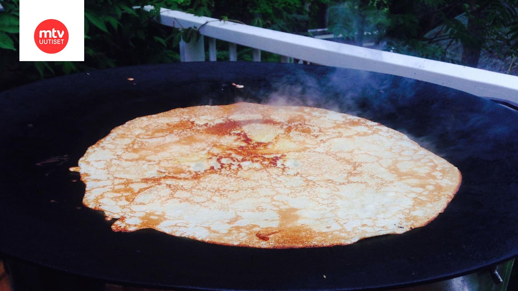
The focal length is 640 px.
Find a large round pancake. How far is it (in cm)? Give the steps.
Position in the image: (264, 175)
Edge pixels: (80, 170), (458, 183)
Apparent span = √((458 − 80)² + (183 − 170)²) = 378 px
Actual span ≈ 37.0 cm
Distance = focal length × actual span ÷ apparent span = 640 × 37.0 ÷ 378 = 62.6 cm
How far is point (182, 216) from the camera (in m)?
0.567
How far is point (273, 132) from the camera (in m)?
0.720
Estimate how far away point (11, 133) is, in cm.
65.5
